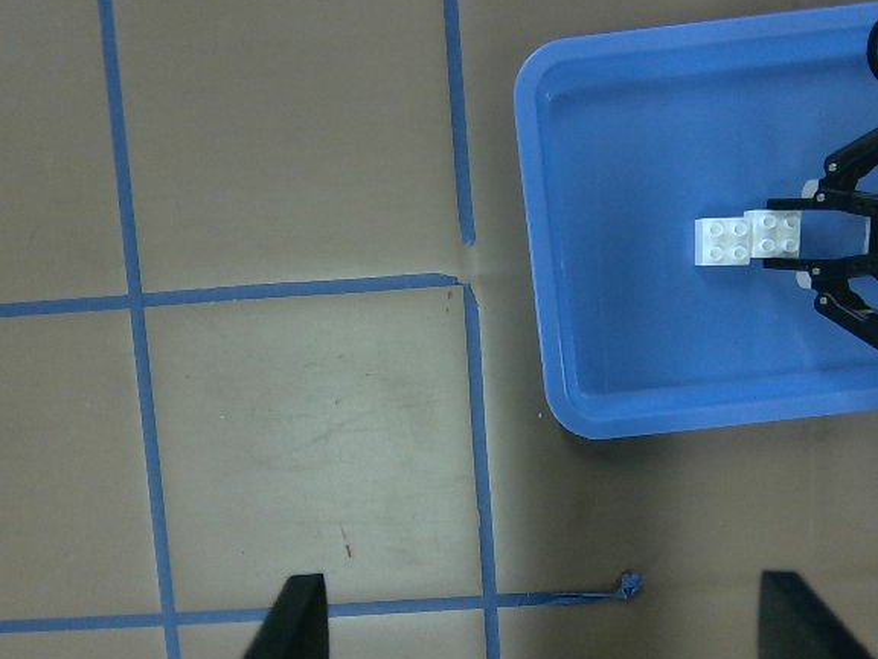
Horizontally, the blue tray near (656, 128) is offset from the gripper to the right.
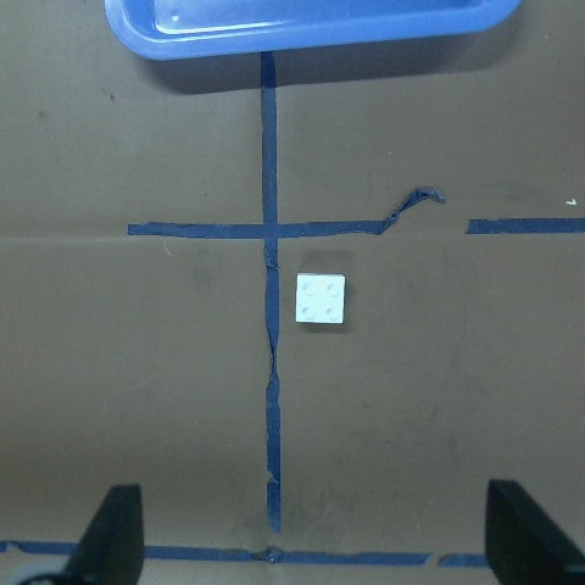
Horizontally, the blue tray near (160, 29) is offset from the gripper to the left.
